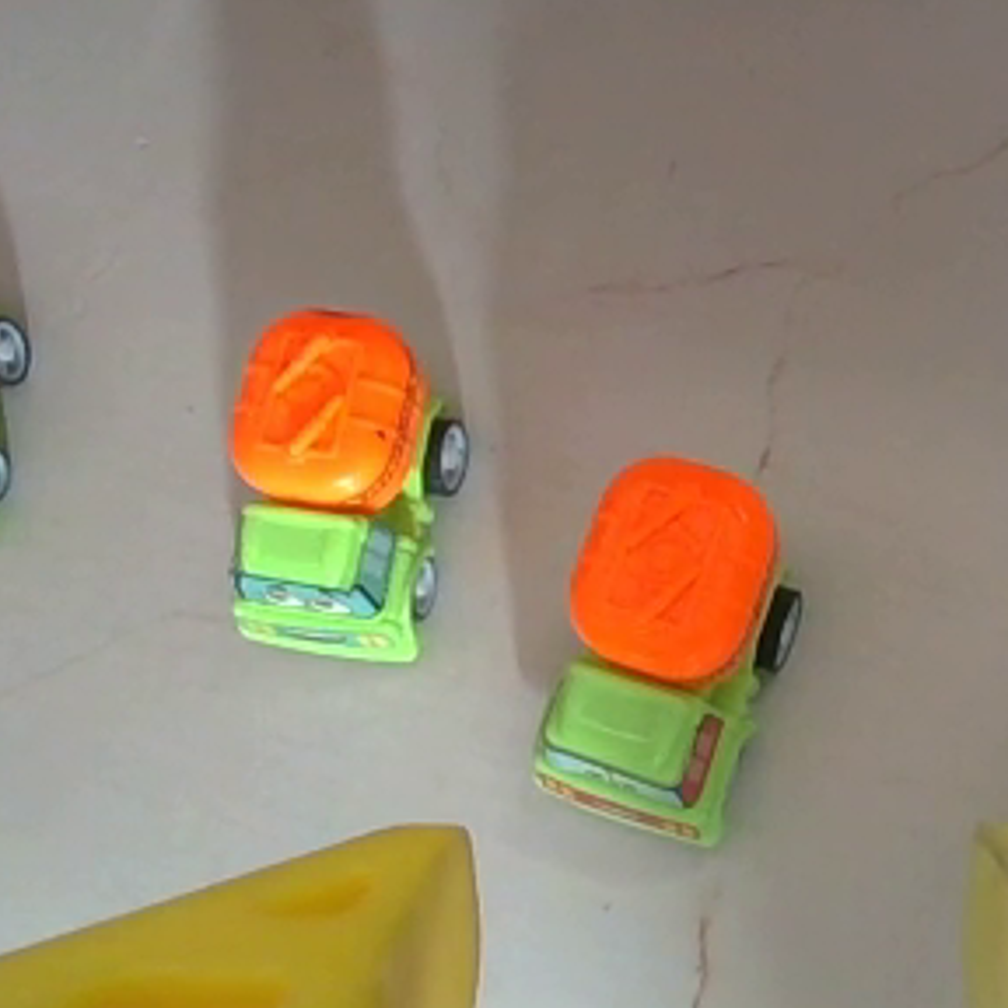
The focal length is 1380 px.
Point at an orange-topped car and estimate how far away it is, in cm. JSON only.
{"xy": [684, 610], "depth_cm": 18.3}
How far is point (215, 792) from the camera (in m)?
0.221
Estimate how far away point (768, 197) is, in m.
0.241
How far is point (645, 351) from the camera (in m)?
0.235
